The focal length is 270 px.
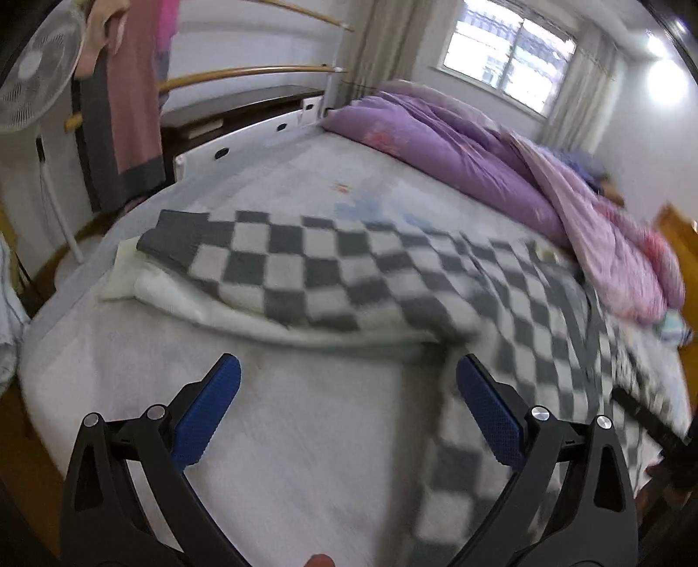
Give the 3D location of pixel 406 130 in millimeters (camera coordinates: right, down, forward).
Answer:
(156, -422, 655)

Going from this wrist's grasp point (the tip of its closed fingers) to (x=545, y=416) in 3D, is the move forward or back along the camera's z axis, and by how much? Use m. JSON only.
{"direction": "back", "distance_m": 0.069}

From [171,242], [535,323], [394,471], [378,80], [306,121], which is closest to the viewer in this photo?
[394,471]

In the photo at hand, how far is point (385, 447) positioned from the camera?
21.8cm

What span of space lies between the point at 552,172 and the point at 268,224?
83.0 centimetres

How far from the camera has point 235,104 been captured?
3.717 ft

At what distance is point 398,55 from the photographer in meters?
2.056

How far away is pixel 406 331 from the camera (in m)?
0.254

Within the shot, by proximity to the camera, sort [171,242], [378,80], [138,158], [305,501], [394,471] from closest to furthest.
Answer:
1. [305,501]
2. [394,471]
3. [171,242]
4. [138,158]
5. [378,80]

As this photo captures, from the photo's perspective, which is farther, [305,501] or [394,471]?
[394,471]

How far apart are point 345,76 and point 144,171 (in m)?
2.617

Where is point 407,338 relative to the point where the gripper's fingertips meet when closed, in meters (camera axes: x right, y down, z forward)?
(0.056, 0.024, 0.129)

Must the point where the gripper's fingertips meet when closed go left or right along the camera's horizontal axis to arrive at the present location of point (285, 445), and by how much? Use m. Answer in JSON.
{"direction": "left", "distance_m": 0.058}

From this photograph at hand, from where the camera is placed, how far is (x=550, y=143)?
2019 millimetres

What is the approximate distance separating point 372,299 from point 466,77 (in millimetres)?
3165

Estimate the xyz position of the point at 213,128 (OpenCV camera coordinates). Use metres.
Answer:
(-0.701, -0.773, 1.066)

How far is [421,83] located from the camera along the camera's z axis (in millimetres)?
2272

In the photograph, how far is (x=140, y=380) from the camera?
180 millimetres

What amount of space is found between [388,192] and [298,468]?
48.9 cm

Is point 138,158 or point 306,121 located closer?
point 138,158

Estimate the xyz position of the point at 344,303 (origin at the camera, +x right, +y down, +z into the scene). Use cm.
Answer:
(-0.7, 2.4, 26.3)

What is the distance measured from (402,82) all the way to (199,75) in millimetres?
948

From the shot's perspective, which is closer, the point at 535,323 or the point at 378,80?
the point at 535,323

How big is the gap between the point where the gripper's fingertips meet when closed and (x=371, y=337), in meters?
0.129

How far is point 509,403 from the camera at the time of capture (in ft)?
0.240

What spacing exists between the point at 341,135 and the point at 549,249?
2.220ft

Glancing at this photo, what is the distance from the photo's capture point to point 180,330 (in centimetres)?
22.8
